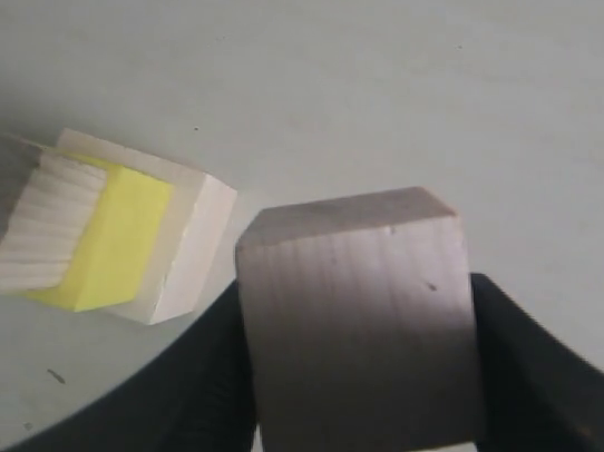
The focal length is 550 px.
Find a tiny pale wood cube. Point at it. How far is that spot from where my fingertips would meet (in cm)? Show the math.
Where the fingertips would meet: pixel (361, 318), depth ~ 12.0 cm
Tiny pale wood cube: pixel (354, 284), depth ~ 9.3 cm
Forward = object depth - fingertip depth = 9.3 - 12.0 = -2.7 cm
Right of the fingertips ~ -0.1 cm
Down from the fingertips ~ -1.3 cm
Distance = sqrt(forward**2 + right**2 + down**2) = sqrt((-2.7)**2 + (-0.1)**2 + (-1.3)**2) = 3.0 cm
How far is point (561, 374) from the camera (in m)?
0.076
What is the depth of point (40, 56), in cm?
38.6
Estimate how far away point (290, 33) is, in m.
0.388
